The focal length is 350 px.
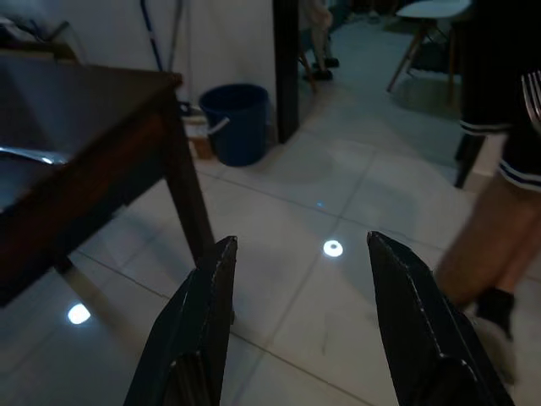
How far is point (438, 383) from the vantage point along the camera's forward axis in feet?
0.223

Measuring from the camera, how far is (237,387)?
794 millimetres

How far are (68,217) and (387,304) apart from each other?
34.6 cm

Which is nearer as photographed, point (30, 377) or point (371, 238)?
point (371, 238)

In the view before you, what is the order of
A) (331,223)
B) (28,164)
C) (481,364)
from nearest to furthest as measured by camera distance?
(481,364)
(28,164)
(331,223)

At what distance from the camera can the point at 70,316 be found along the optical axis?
923 millimetres

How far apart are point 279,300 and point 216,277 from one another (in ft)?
2.963

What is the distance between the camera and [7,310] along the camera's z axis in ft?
3.068

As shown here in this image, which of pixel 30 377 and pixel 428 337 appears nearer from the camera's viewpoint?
pixel 428 337

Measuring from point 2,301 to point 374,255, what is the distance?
46.74 inches

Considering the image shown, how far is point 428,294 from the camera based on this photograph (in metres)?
0.075

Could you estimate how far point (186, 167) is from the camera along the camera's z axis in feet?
1.801

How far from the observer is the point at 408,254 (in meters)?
0.088

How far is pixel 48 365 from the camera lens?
83.4cm

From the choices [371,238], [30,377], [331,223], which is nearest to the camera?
[371,238]

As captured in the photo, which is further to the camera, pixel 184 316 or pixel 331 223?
pixel 331 223

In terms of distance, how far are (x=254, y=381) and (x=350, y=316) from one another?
0.297m

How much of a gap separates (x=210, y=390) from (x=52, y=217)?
32.3 centimetres

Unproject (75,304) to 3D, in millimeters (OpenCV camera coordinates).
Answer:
(-549, 282, 950)

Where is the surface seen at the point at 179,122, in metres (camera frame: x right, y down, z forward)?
(-0.133, -0.117, 0.493)

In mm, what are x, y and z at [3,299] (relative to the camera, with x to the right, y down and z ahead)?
(-760, 271, 965)

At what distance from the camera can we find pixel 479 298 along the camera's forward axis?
2.261 ft

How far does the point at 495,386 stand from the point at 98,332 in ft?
3.314
